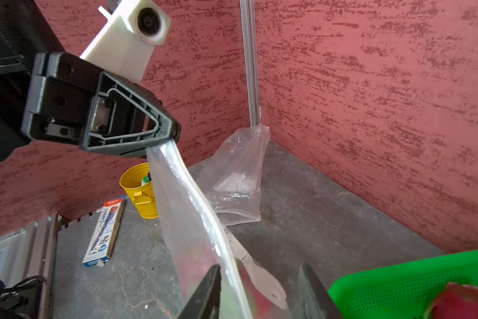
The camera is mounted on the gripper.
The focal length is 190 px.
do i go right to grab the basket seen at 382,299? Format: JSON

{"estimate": true}

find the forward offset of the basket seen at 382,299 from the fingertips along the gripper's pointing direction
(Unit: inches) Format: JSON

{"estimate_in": 5.5}

